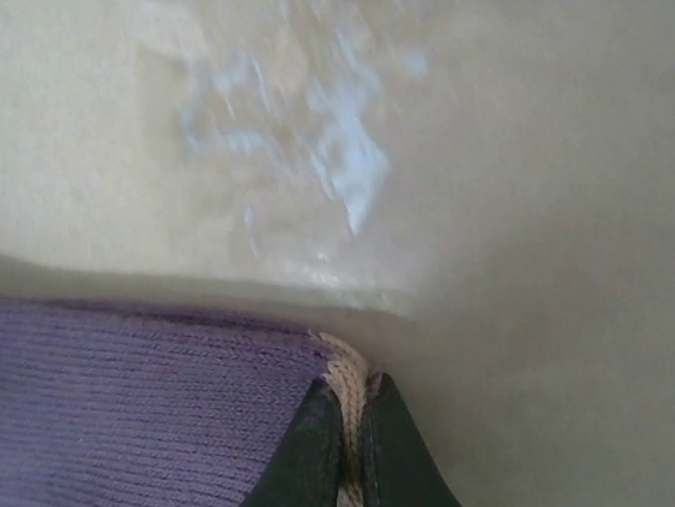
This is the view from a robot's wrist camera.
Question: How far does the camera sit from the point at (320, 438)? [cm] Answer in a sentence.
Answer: The distance from the camera to the point at (320, 438) is 7.5 centimeters.

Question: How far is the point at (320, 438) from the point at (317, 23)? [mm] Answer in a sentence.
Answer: The distance of the point at (320, 438) from the point at (317, 23) is about 65 millimeters.

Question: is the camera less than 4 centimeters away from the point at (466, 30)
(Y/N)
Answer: N

